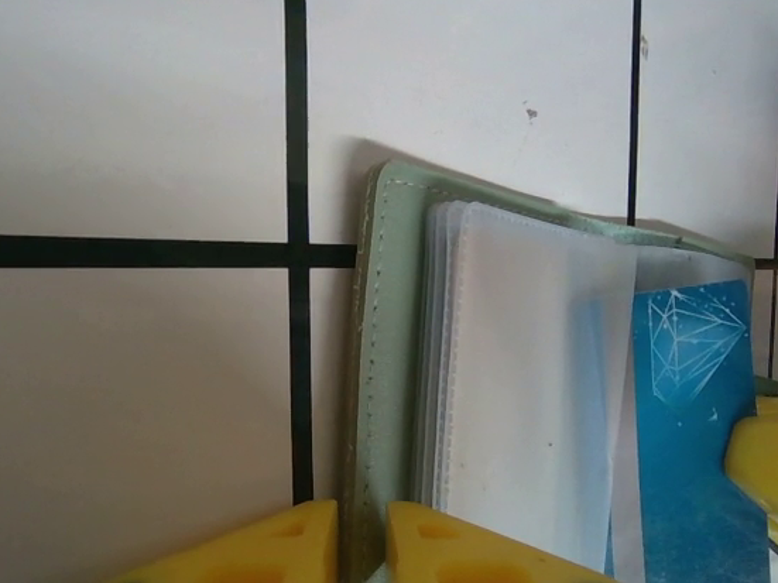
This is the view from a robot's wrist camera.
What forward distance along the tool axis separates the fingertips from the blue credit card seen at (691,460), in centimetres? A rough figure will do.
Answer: 4cm
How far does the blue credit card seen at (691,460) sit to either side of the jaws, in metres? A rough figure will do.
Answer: Right 0.08m
